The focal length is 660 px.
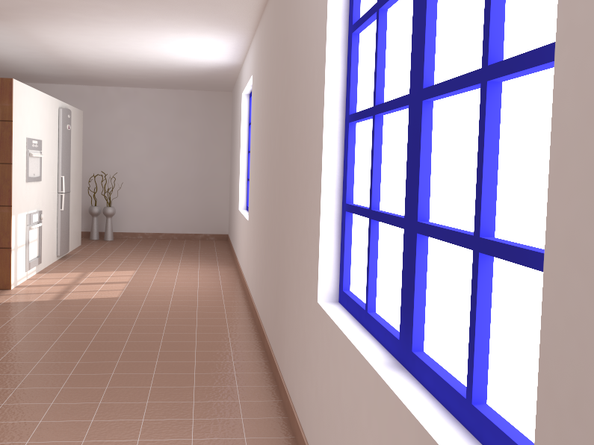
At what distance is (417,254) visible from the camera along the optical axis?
5.60ft

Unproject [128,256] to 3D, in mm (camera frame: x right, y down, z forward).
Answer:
(-2258, 453, 8830)

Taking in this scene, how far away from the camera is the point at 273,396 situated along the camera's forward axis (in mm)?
3594

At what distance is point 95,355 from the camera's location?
4.23m

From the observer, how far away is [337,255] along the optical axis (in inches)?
103

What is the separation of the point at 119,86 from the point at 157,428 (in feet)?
27.9

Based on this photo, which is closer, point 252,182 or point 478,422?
point 478,422

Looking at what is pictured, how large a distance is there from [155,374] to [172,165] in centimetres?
745

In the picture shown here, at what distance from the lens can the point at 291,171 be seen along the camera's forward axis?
135 inches

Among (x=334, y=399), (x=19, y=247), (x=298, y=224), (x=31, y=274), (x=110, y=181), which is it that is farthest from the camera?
(x=110, y=181)

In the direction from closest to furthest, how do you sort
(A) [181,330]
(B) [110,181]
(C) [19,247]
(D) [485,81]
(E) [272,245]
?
1. (D) [485,81]
2. (E) [272,245]
3. (A) [181,330]
4. (C) [19,247]
5. (B) [110,181]

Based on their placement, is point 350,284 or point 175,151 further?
point 175,151

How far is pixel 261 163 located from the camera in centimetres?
524

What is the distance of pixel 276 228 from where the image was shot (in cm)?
406

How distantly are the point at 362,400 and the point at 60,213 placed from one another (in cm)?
709

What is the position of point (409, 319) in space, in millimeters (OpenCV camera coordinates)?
(293, 253, 1750)

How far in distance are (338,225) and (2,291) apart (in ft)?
15.3

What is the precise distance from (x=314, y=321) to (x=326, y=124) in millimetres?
788

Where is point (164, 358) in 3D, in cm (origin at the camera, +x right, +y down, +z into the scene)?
(-85, 87, 422)

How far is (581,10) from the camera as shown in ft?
2.69

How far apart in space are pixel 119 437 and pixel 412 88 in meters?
2.11

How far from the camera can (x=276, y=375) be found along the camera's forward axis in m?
3.80

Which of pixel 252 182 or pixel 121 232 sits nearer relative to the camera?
pixel 252 182
